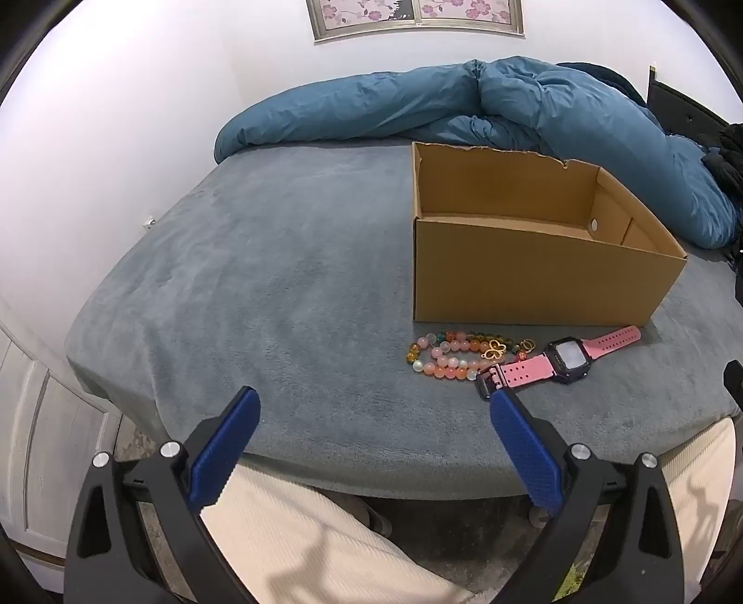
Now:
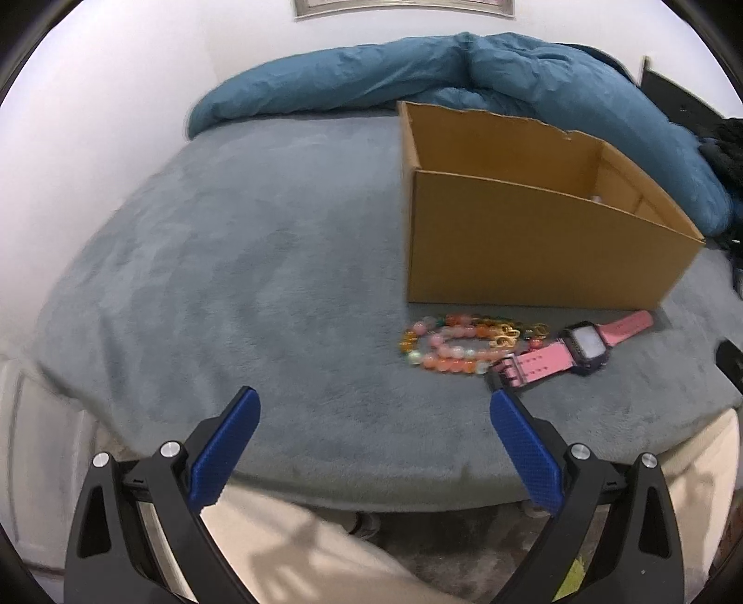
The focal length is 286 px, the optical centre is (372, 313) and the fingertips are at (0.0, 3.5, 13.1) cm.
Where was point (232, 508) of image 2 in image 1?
[261, 491]
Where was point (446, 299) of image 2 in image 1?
[447, 319]
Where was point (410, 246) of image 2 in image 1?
[414, 278]
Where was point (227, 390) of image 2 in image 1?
[264, 390]
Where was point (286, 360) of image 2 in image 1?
[314, 367]
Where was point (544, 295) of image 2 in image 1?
[532, 315]
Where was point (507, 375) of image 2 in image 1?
[492, 381]
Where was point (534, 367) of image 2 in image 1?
[516, 375]
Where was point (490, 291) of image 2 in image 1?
[483, 312]
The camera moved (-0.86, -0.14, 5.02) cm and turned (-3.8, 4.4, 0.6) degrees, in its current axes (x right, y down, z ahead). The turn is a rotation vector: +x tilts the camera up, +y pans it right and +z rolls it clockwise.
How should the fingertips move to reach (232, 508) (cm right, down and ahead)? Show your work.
Same point in image 1: (261, 491)
Lens distortion: too large to triangulate
Depth by eye ≈ 15.8 cm
Right of the camera ≈ -10.4 cm
Down from the camera ≈ 14.5 cm
From the fingertips = (right, down, depth) − fingertips = (-10.4, 14.5, 15.8) − (0.0, 3.5, 13.1) = (-10.4, 11.0, 2.7) cm
Is that point where the fingertips would close? no
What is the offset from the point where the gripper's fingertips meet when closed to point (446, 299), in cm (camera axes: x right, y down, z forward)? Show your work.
Same point in image 1: (447, 319)
Lens distortion: small
With the camera's turn undone = (447, 319) rotated by (3.8, -4.4, -0.6) degrees = (424, 299)
Shift in x = 424 − 446 = -22 px
Pixels from centre = 424 − 372 = 52 px
Depth = (focal length × move right − pixels from centre × move ahead) / shift = (286 × (-0.86) − 52 × 5.02) / (-22) = (-245.96 − 261.04) / (-22) = -507 / (-22) = 23.0 cm
Right of the camera ≈ 6.2 cm
Down from the camera ≈ -1.2 cm
From the fingertips = (right, down, depth) − fingertips = (6.2, -1.2, 23.0) − (0.0, 3.5, 13.1) = (6.2, -4.7, 9.9) cm
Is that point where the fingertips would close? no
